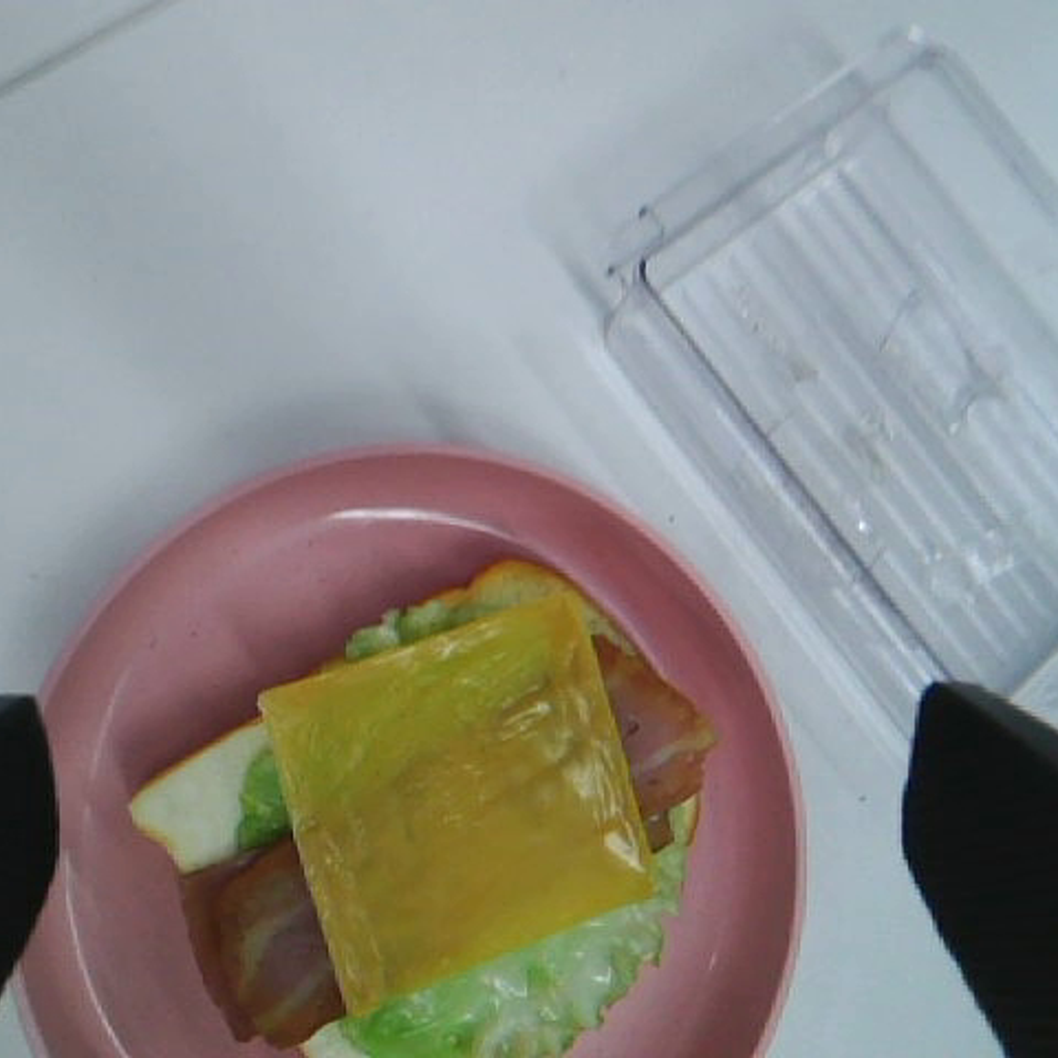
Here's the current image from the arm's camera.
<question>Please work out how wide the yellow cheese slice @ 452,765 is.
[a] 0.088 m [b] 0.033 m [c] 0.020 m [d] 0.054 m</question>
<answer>a</answer>
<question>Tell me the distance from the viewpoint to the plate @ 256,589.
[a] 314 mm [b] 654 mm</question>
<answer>a</answer>
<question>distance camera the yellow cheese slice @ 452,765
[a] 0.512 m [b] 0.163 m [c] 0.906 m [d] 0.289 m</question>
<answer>d</answer>
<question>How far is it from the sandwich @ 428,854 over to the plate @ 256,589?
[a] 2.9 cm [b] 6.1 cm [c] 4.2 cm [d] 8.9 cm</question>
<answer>d</answer>
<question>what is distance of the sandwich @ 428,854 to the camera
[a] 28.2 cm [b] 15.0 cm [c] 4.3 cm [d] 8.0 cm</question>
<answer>a</answer>
